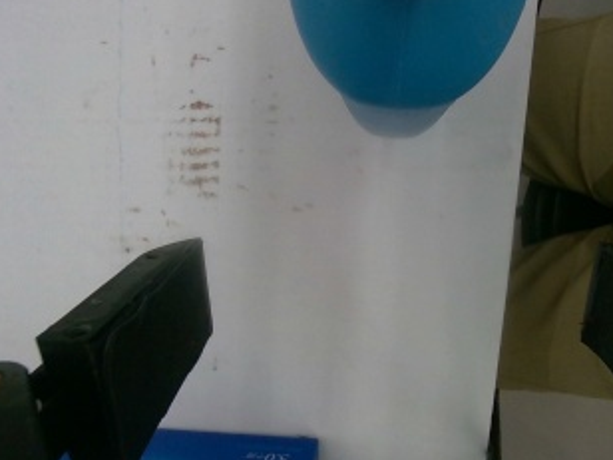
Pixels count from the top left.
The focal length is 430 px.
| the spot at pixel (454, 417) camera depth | 32.7 centimeters |
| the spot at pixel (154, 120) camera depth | 33.6 centimeters |
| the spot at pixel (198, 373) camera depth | 35.5 centimeters |
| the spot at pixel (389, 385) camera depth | 33.2 centimeters |
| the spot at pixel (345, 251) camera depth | 32.6 centimeters |
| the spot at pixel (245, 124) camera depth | 32.7 centimeters |
